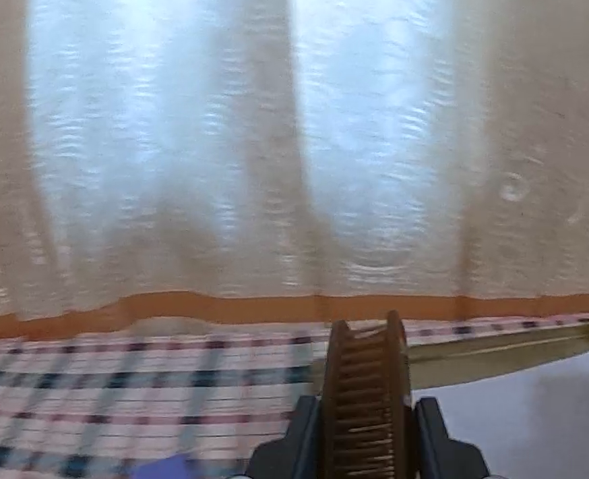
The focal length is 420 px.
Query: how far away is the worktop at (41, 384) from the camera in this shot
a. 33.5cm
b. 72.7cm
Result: a
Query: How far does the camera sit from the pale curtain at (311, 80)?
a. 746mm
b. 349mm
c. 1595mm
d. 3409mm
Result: b
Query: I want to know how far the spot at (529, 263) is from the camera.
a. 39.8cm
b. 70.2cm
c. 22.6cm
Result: a
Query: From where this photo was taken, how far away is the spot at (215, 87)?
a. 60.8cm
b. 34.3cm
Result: b
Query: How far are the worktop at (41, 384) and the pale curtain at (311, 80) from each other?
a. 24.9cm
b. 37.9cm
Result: b
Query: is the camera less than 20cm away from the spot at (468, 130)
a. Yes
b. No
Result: b
